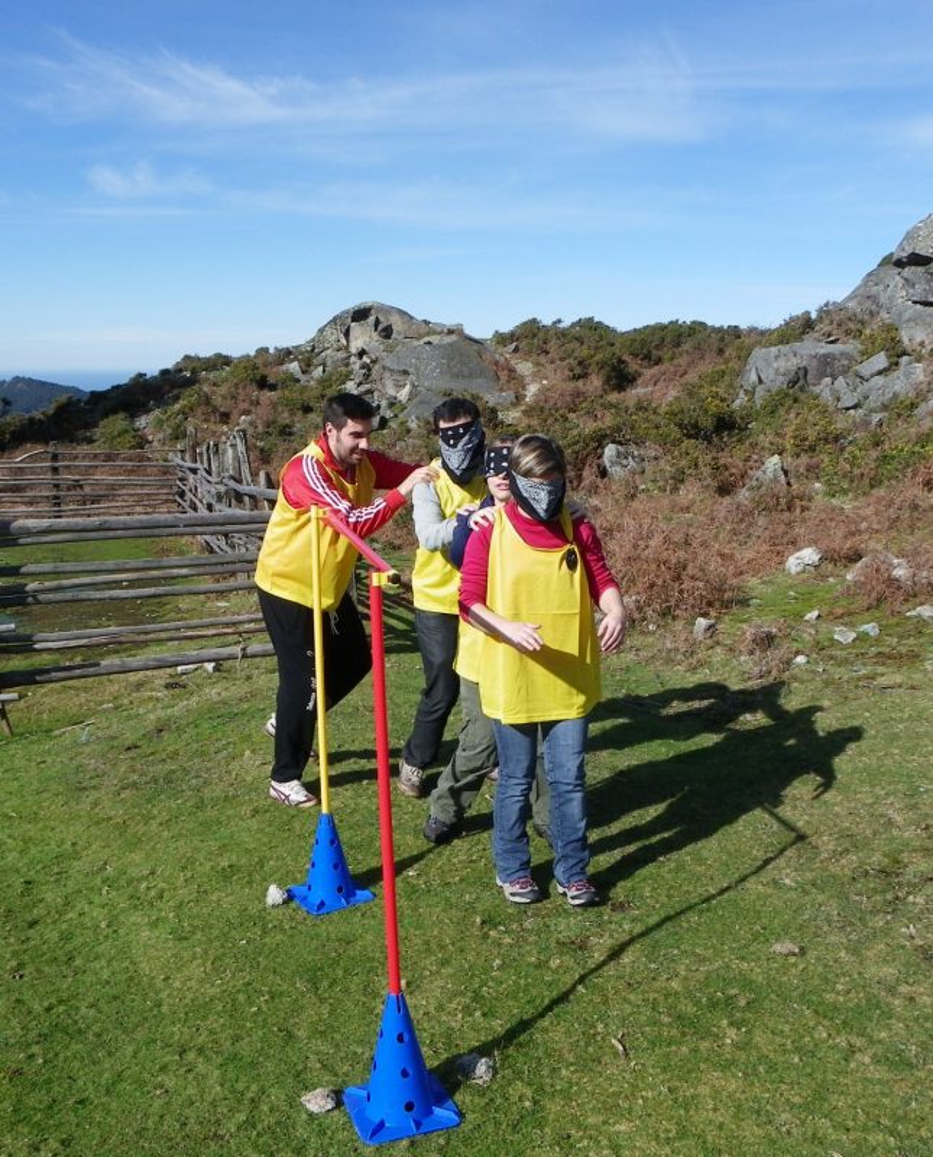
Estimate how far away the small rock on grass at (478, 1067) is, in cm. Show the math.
Opposite edges: (457, 1067), (495, 1067)
Real size ≈ 11.9 cm
Size in the image = 495 − 457 = 38 px
Focal length ≈ 990 px
Depth = focal length × real size ÷ size in the image = 990 × 11.9 ÷ 38 = 310.0 cm
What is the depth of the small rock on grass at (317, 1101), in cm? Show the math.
Opposite edges: (300, 1101), (338, 1101)
Real size ≈ 11.3 cm
Size in the image = 338 − 300 = 38 px
Depth = focal length × real size ÷ size in the image = 990 × 11.3 ÷ 38 = 294.4 cm
